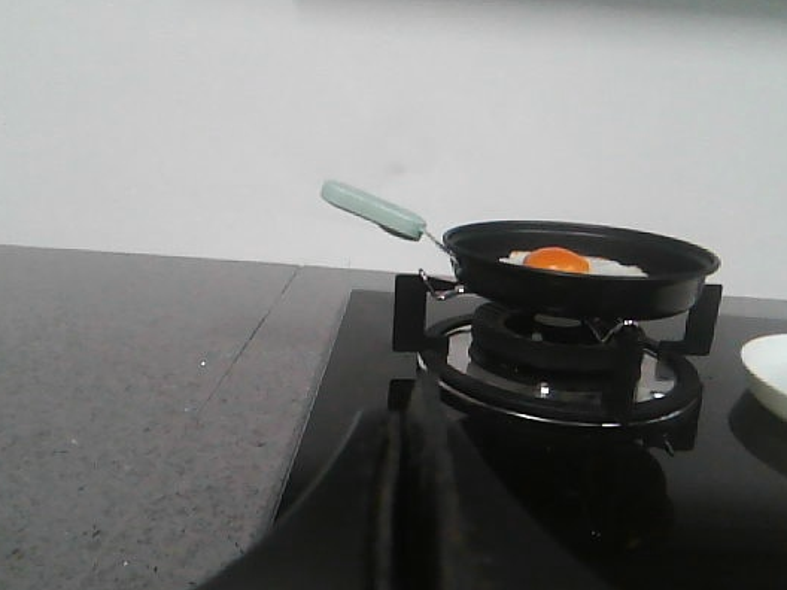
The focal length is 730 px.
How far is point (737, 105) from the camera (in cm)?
69.9
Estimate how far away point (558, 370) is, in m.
0.423
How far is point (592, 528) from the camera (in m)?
0.307
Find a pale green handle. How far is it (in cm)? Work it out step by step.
Pixel: (397, 219)
Edge pixels: (322, 188), (423, 231)
Size in pixels = √((423 − 322)² + (231 − 188)²) = 110 px
Actual size ≈ 6.4 cm
Distance = focal length × actual size / size in pixels = 730 × 6.4 / 110 = 42.5 cm
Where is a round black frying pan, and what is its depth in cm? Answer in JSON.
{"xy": [644, 252], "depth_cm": 49.7}
